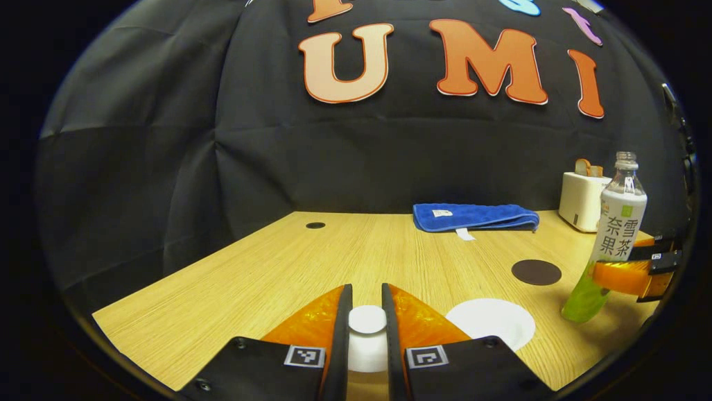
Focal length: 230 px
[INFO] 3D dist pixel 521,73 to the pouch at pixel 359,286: not in view
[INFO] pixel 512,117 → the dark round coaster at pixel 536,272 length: 50.2 centimeters
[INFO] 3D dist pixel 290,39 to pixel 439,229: 83.2 centimeters
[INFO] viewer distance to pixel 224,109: 61.8 centimeters
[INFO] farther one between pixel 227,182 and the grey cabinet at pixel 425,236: grey cabinet not visible
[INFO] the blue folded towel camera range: 53.0 centimeters
